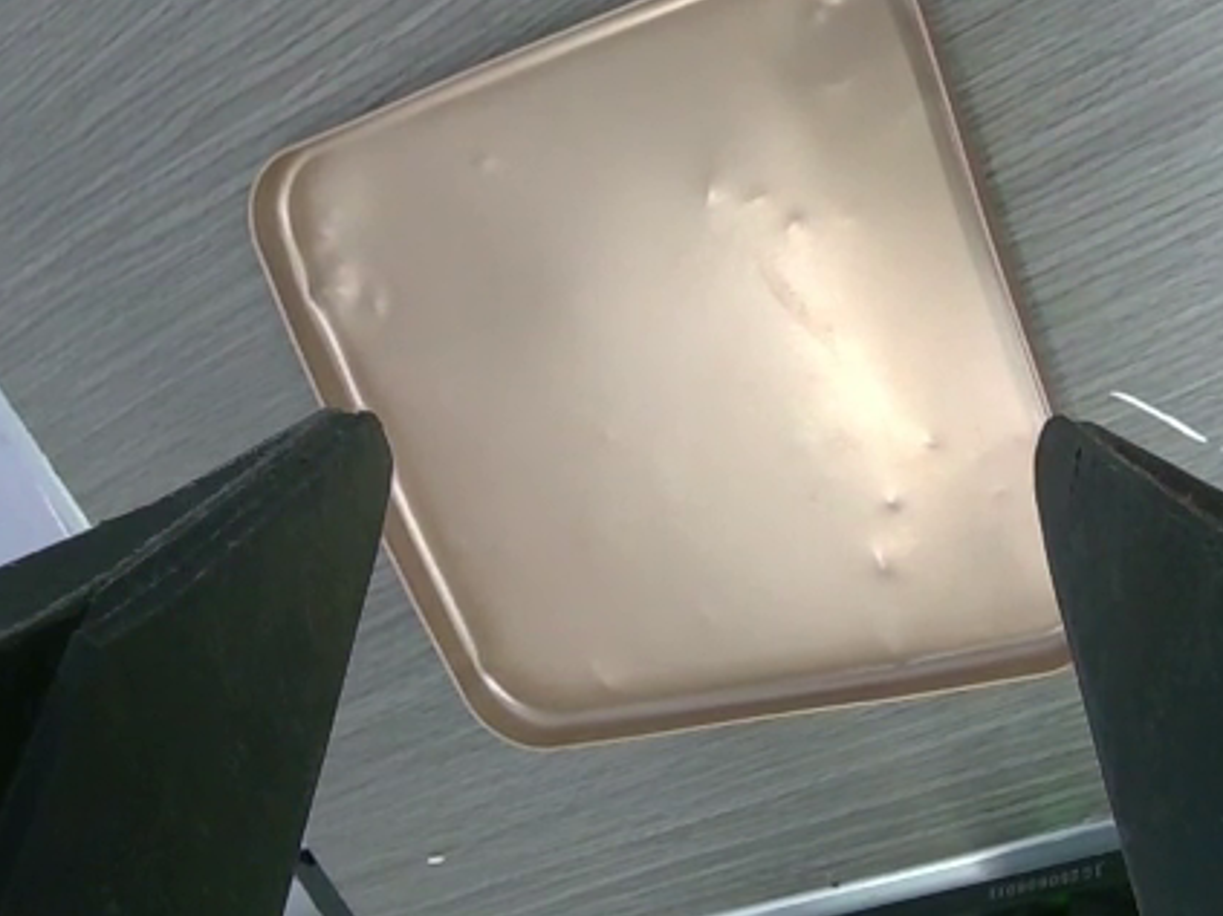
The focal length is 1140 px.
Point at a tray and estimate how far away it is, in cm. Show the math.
Pixel: (657, 287)
Endpoints: (558, 40), (782, 711)
Size in the image = sqrt((782 - 558)^2 + (711 - 40)^2) = 707 px
Actual size ≈ 18.9 cm
Distance = focal length * actual size / size in the image = 1140 * 18.9 / 707 = 30.5 cm
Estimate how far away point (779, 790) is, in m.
0.326
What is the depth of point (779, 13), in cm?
25.6
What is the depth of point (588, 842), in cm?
35.2
